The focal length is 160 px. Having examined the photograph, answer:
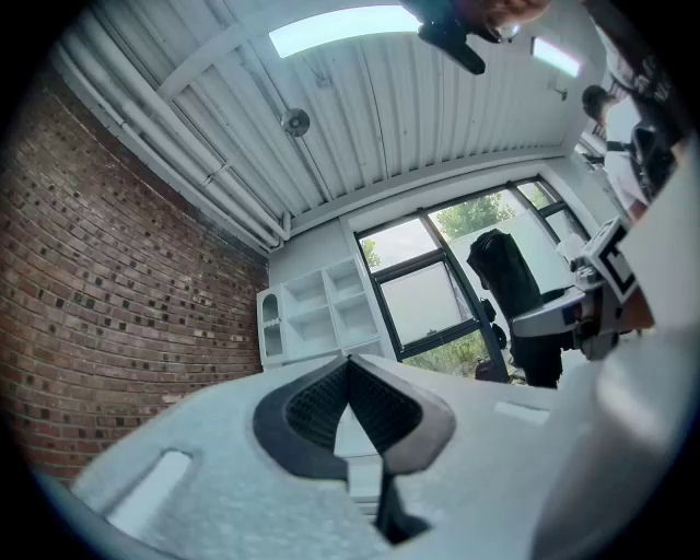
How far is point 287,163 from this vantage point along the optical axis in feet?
4.46

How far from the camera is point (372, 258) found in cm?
200.5

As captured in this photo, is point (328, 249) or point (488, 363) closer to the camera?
point (488, 363)

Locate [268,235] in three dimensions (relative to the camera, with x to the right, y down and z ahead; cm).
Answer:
(-84.8, -43.9, 160.3)

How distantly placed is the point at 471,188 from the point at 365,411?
9.352ft

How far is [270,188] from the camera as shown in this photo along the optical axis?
1.54 meters

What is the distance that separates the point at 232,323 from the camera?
1153 millimetres

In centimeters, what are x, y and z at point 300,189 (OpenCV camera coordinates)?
(-54.5, -97.5, 166.4)

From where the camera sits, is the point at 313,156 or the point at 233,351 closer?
the point at 233,351

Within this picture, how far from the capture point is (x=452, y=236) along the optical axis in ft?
6.07

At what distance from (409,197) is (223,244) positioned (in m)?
2.07

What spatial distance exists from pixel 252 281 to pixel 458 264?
2.20 meters

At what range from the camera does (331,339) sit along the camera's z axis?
4.363 feet

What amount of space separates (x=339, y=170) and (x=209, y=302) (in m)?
1.72

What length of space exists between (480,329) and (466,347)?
9.81 inches

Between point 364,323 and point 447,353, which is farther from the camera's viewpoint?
point 447,353

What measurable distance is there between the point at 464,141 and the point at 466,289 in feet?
6.10

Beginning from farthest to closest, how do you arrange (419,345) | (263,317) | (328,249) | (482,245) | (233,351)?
(328,249), (419,345), (263,317), (233,351), (482,245)

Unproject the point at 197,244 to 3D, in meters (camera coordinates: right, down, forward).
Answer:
(-1.198, -0.261, 1.016)

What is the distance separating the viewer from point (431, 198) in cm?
190.0

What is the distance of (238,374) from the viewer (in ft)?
3.31

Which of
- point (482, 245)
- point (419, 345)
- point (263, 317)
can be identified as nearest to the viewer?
point (482, 245)

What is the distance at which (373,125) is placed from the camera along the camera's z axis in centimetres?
122.0
